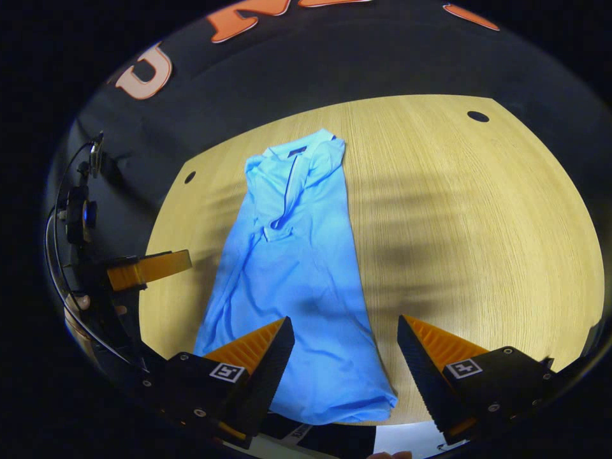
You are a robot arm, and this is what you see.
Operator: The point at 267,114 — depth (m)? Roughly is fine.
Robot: 0.52 m
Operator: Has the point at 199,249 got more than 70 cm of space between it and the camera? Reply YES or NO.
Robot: NO
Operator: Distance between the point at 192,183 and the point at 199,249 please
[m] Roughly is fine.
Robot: 0.32 m
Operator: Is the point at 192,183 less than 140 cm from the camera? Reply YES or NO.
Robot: YES
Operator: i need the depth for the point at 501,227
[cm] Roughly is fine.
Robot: 18 cm
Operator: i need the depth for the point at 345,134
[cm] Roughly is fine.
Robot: 38 cm
